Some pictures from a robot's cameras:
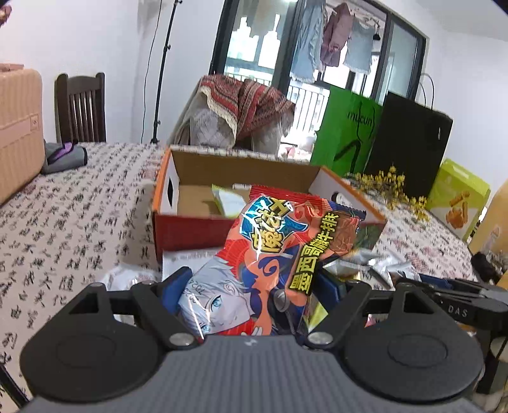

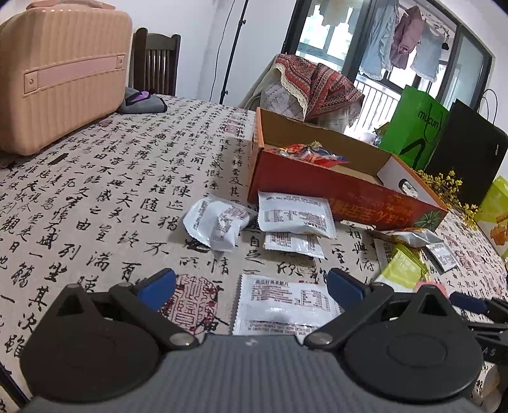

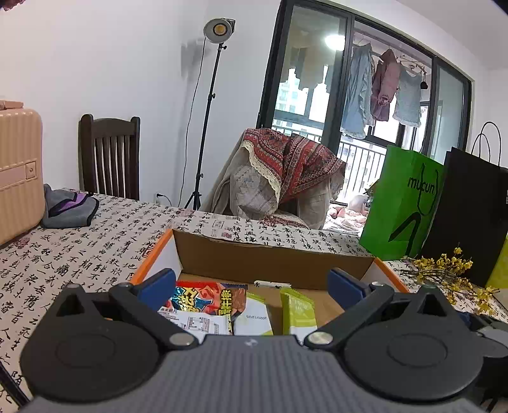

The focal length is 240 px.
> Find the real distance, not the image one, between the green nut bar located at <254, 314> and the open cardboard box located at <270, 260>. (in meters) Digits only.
0.10
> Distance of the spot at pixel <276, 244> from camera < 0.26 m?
No.
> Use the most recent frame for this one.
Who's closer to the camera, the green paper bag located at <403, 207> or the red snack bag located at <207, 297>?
red snack bag
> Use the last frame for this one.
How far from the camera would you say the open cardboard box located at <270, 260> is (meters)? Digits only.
0.34
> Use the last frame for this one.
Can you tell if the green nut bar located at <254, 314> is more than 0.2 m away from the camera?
Yes.
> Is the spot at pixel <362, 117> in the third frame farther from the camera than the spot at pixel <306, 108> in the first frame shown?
No.
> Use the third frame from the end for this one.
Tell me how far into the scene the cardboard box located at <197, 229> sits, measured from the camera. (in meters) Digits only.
0.24
